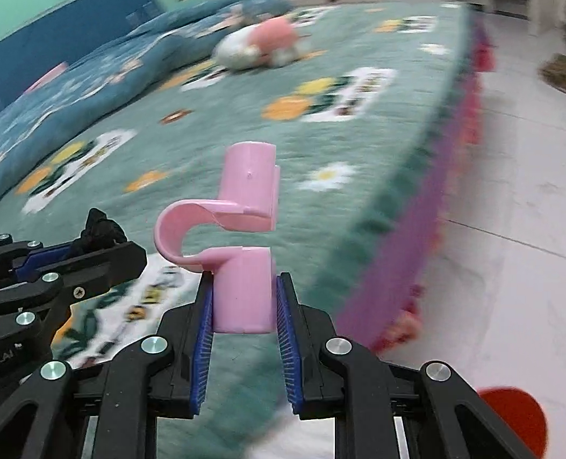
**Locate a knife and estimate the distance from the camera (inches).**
Can't see any knife.

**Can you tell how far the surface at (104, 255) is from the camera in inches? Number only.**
5.1

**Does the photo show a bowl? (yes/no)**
No.

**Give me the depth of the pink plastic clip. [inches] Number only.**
4.3

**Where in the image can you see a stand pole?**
Stand pole not visible.

